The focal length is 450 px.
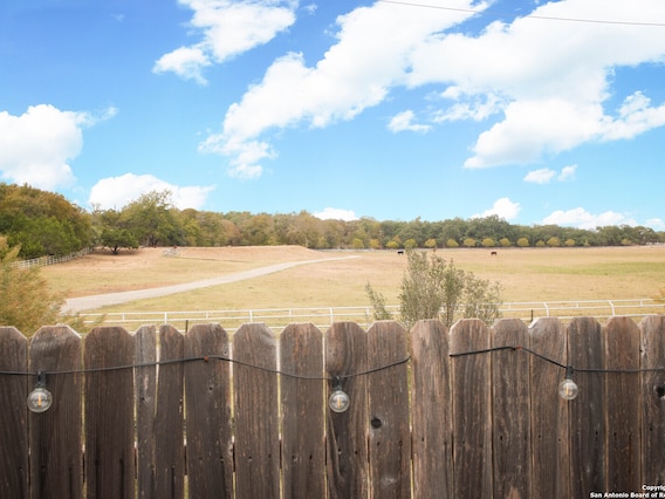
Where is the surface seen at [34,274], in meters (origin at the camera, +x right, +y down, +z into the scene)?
(-5.24, 0.45, 7.79)

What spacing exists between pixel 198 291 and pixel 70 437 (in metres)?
31.1

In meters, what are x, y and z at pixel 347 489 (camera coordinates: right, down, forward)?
(0.07, 1.15, 2.18)

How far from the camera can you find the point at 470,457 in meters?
2.31

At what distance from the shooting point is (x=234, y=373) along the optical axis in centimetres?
214

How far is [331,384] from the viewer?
218 cm

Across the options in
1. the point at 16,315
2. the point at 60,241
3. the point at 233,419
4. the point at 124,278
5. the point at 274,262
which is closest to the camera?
the point at 233,419

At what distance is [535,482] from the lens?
239 centimetres

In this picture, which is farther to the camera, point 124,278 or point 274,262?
point 274,262

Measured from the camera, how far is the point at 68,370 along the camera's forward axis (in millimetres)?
2053

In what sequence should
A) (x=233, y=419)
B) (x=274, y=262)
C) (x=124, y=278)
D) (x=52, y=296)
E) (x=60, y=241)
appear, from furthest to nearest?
(x=274, y=262)
(x=60, y=241)
(x=124, y=278)
(x=52, y=296)
(x=233, y=419)

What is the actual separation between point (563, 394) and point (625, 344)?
479 mm

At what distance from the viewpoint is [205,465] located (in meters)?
2.12

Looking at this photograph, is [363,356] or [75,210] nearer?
[363,356]

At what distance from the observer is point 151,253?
62.4m

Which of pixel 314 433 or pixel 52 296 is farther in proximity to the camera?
pixel 52 296

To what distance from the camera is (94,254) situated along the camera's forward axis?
6141 centimetres

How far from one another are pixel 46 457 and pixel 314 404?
1.25 m

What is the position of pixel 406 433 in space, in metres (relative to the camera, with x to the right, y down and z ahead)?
(0.36, 0.91, 2.24)

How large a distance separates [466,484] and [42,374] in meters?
2.10

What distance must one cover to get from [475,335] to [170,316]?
20.1 m

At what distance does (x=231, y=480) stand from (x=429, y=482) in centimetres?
97

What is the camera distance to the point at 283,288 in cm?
3554
